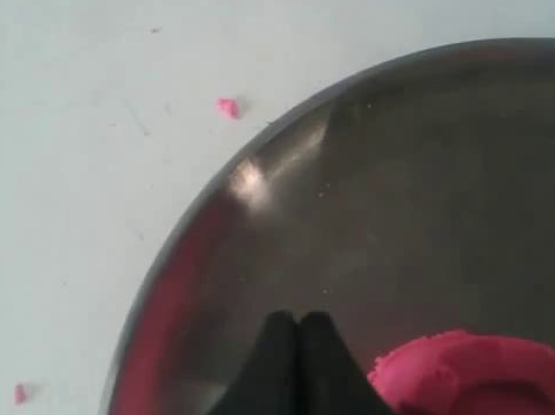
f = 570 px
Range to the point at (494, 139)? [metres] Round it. 0.20 metres
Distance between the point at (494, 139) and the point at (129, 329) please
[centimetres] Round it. 14 centimetres
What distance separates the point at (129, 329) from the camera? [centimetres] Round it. 17 centimetres
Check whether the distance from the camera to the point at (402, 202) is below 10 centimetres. No
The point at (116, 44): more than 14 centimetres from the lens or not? Yes
